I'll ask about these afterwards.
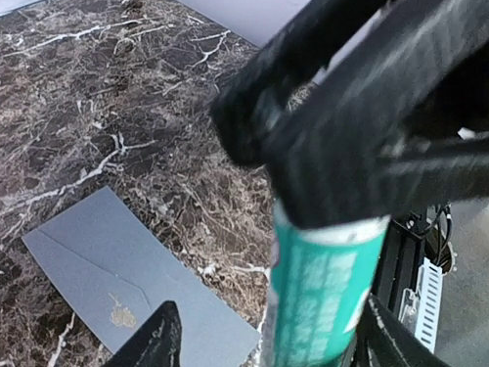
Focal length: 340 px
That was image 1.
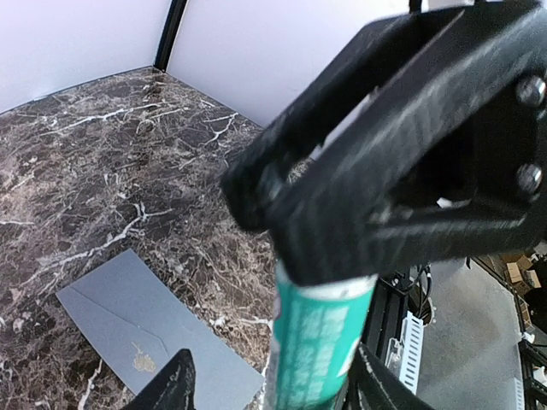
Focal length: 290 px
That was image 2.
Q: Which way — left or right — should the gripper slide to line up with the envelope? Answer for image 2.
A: left
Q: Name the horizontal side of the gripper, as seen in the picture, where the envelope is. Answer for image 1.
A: left
